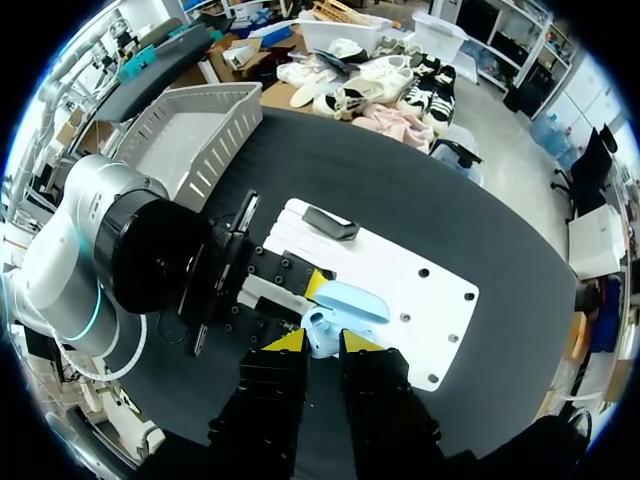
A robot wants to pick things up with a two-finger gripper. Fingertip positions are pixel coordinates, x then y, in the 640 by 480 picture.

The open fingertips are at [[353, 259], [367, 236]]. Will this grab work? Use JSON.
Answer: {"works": false, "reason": "slips"}

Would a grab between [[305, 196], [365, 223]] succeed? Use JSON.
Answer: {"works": false, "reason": "slips"}

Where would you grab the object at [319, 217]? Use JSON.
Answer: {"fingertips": [[322, 243], [337, 214]]}

